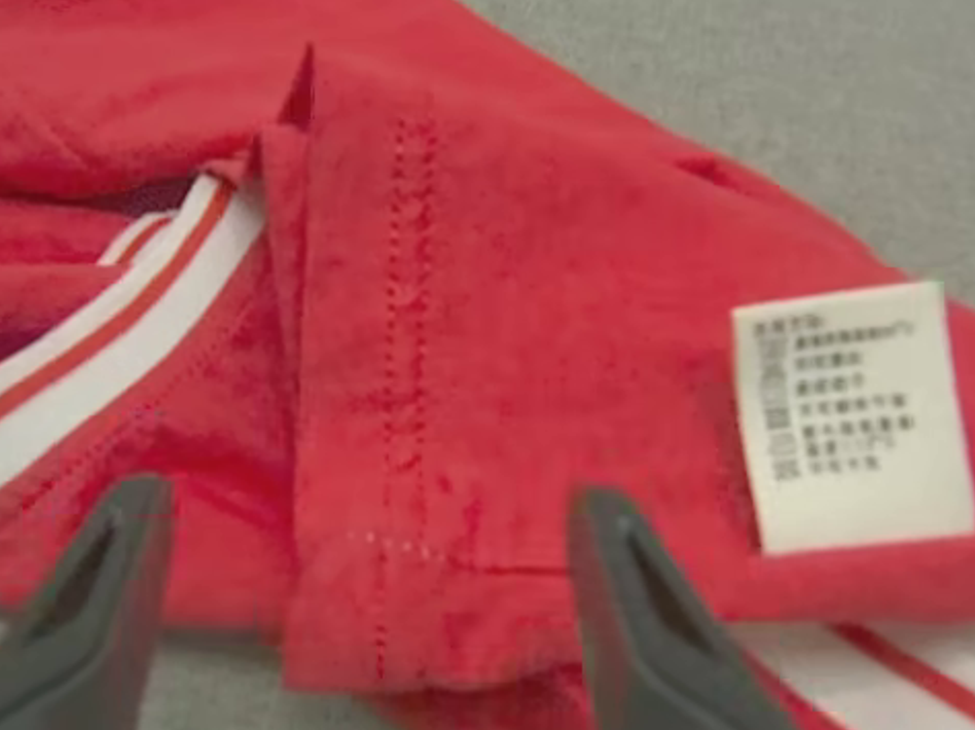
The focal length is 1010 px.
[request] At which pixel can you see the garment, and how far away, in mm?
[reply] 223,134, 195 mm
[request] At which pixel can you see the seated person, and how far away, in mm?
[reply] not in this picture
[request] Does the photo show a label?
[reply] yes
